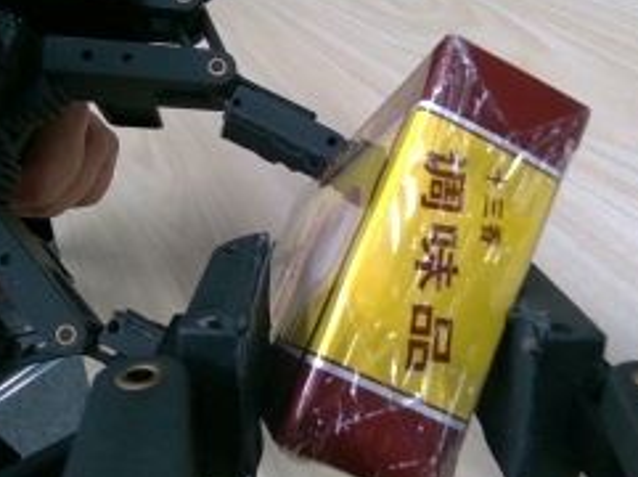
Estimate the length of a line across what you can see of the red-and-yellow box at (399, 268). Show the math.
True size ~ 5.9 cm
Edges: (326, 463), (482, 52)
Size in the image = sqrt((482 - 326)**2 + (463 - 52)**2) = 440 px
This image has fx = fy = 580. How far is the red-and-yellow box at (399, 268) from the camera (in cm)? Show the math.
Depth = focal length * true size / size in the image = 580 * 5.9 / 440 = 7.8 cm
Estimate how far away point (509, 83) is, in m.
0.079
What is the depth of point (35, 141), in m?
0.168
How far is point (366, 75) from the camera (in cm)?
30.8
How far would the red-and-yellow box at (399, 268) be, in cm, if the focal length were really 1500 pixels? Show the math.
Depth = focal length * true size / size in the image = 1500 * 5.9 / 440 = 20.1 cm
